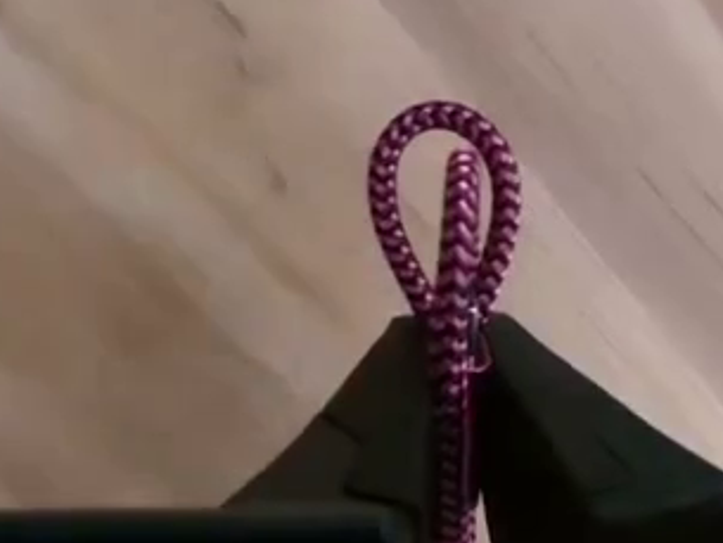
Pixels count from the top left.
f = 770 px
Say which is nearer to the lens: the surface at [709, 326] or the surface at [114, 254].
The surface at [114, 254]
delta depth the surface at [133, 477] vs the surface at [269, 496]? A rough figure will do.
About 75 mm
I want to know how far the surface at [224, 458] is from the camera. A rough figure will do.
About 137 mm
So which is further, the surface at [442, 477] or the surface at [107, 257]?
The surface at [107, 257]
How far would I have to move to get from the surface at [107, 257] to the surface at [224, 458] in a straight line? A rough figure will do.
About 41 mm
